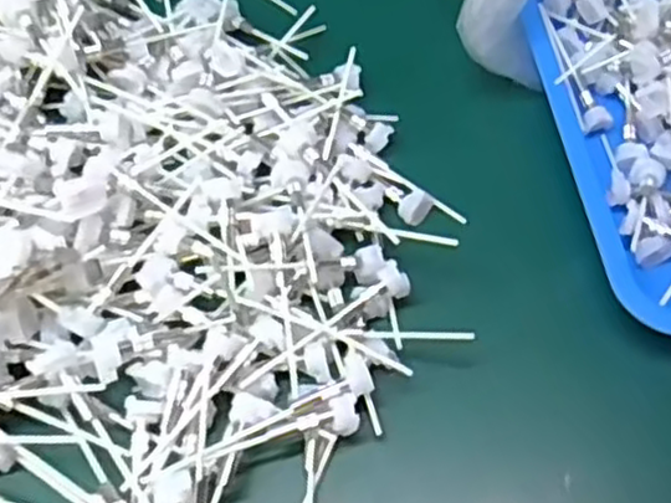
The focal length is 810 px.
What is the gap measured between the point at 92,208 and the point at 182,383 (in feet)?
0.297

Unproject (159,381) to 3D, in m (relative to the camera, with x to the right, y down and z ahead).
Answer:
(-0.072, 0.054, 0.380)

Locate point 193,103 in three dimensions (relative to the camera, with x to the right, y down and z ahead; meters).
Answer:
(-0.072, -0.080, 0.444)

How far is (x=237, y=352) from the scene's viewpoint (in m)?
0.383

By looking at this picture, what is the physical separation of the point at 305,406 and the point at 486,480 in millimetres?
85

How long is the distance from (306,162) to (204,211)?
5.6 centimetres

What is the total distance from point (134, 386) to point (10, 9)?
220 mm

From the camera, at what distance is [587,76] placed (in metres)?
0.442

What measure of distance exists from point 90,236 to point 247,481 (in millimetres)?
132

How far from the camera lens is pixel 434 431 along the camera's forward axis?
0.378 meters

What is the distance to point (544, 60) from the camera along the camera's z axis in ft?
1.441

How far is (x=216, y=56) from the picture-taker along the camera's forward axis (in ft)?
1.472

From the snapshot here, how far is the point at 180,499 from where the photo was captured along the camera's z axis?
14.03 inches

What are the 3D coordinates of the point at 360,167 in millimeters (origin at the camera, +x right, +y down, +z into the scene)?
(15, -46, 436)

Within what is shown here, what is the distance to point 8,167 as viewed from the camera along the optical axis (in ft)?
1.435

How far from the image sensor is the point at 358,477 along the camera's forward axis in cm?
37.5

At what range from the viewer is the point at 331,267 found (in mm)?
407
